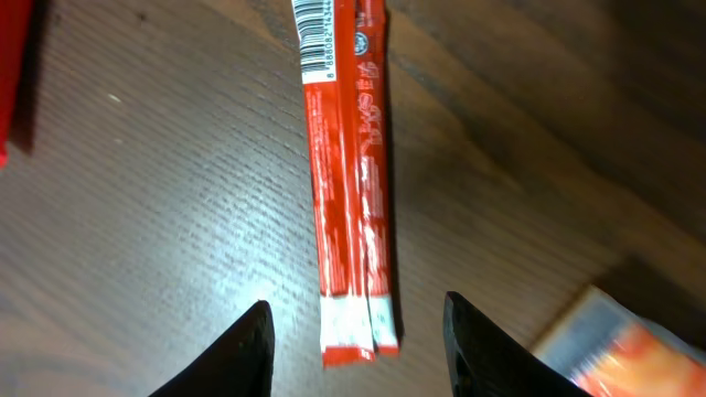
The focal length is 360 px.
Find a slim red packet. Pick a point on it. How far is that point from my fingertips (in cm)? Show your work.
Where the fingertips would meet: pixel (348, 328), depth ≈ 9.5 cm
Slim red packet: pixel (339, 23), depth ≈ 12.7 cm
Forward = object depth - fingertip depth = 12.7 - 9.5 = 3.2 cm
Right of the fingertips ≈ -0.4 cm
Down from the fingertips ≈ -9.6 cm
Straight-line distance = √(forward² + right² + down²) = √(3.2² + (-0.4)² + (-9.6)²) = 10.1 cm
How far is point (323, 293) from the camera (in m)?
0.149
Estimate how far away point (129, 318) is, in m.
0.173
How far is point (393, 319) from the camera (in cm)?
15.3
